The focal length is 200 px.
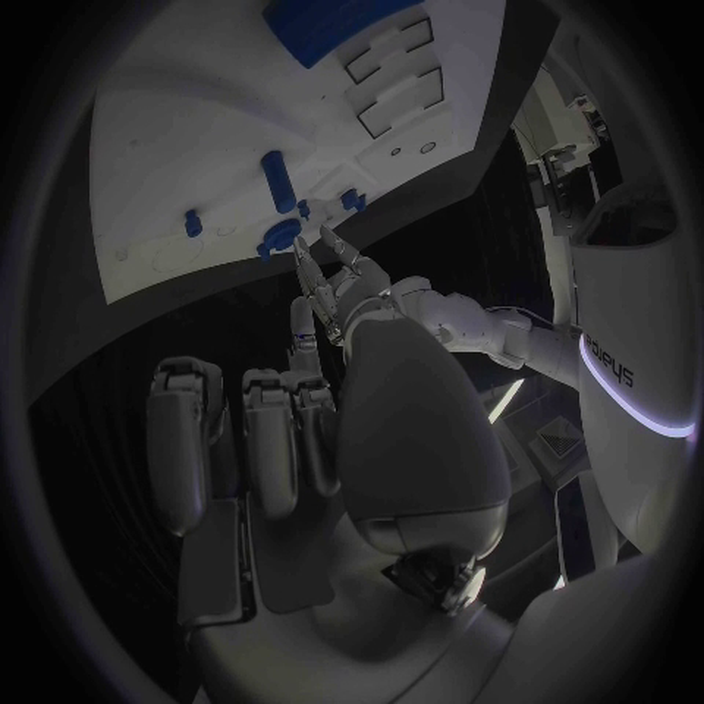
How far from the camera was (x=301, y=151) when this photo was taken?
0.123 m

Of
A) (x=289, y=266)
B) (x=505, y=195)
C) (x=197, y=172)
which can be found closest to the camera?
(x=197, y=172)

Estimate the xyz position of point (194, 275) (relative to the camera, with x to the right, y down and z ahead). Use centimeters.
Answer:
(-23.3, -9.2, 23.6)

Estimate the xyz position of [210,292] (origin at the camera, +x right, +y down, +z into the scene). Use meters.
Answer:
(-0.287, -0.098, 0.345)

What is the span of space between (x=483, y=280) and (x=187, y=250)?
5.165ft

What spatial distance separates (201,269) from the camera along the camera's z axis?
229mm

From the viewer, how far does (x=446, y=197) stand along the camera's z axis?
19.10 inches

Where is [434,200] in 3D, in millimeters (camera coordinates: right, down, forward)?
(254, -354, 480)

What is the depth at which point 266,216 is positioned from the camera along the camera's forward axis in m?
0.207

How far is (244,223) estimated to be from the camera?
0.193m

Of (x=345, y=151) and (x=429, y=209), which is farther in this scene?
(x=429, y=209)

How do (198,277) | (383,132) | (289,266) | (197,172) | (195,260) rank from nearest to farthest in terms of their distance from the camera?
(197,172) → (383,132) → (195,260) → (198,277) → (289,266)

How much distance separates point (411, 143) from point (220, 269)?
0.318m

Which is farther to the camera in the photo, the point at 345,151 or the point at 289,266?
the point at 289,266

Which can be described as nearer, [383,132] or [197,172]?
[197,172]

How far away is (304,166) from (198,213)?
0.342ft

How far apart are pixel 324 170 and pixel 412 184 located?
0.736 feet

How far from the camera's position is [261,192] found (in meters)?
0.152

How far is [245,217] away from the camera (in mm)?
181

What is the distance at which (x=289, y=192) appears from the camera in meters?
0.119

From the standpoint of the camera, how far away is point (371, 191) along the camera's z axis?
27.8 cm

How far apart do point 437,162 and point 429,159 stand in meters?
0.036

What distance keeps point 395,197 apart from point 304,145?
303 mm
